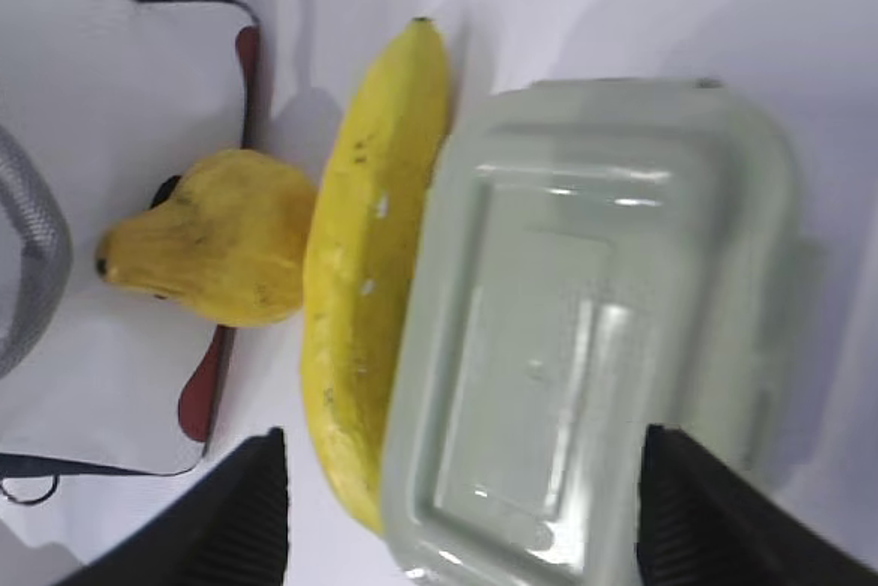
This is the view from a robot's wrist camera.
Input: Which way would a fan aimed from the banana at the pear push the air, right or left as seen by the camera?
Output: left
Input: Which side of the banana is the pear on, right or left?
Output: left
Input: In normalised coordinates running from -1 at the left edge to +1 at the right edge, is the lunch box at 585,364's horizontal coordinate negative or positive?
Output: positive
